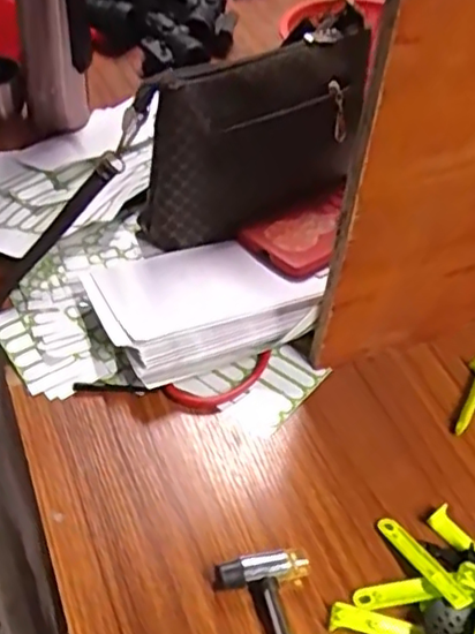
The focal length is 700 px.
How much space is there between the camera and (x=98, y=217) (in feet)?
2.162

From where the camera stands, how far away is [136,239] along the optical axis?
651 millimetres

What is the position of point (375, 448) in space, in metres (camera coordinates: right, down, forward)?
(0.101, 0.099, 0.516)

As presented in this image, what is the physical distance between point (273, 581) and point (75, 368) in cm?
23.0

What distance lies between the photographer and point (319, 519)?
47.1 cm

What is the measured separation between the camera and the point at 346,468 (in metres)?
0.502

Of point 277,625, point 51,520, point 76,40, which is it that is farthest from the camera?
point 76,40

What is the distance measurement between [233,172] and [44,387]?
9.56 inches

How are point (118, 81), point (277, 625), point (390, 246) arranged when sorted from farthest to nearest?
point (118, 81), point (390, 246), point (277, 625)

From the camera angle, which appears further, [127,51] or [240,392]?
[127,51]

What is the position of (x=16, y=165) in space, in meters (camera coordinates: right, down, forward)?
(-0.231, -0.155, 0.738)

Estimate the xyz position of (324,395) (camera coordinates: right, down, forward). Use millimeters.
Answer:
(68, 64, 552)

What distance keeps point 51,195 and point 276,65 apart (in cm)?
23.3

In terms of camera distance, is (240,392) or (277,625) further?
(240,392)

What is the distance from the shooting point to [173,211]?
0.601 m

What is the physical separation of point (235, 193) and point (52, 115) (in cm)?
28.2

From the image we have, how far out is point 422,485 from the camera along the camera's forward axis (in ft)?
1.634

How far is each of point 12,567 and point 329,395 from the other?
328 mm

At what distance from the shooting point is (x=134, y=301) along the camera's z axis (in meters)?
0.589

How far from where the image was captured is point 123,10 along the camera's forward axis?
3.029 feet

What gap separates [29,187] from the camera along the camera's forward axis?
684 millimetres

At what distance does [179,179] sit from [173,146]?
25 mm

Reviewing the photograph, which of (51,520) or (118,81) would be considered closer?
(51,520)
